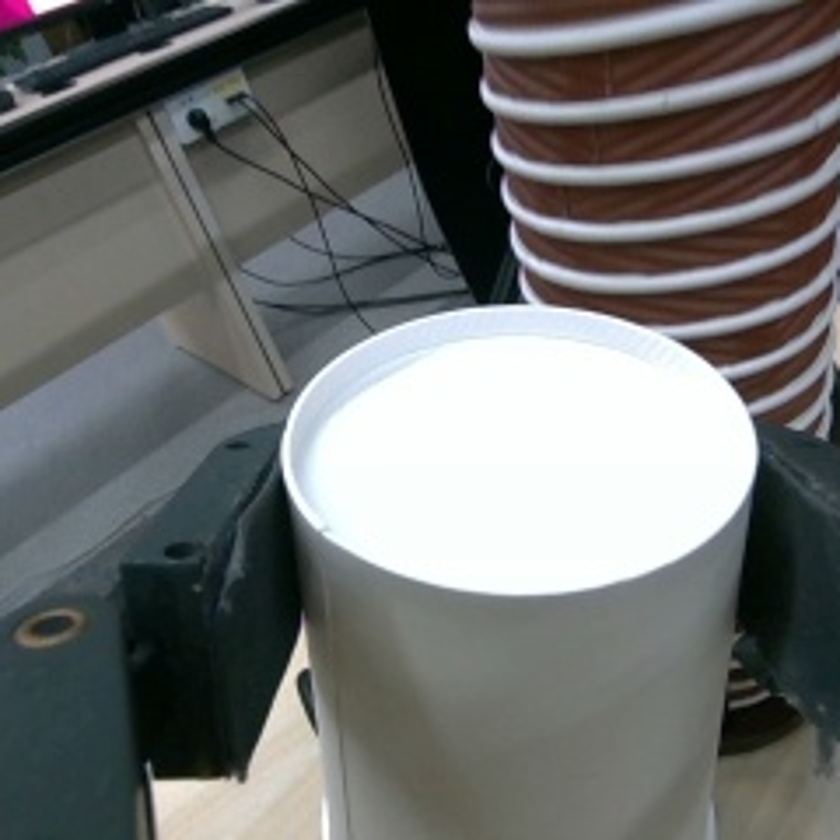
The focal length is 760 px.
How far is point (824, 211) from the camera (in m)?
0.177
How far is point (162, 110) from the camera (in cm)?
132.4
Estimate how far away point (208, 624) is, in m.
0.070
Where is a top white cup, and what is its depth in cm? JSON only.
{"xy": [523, 526], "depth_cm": 8.0}
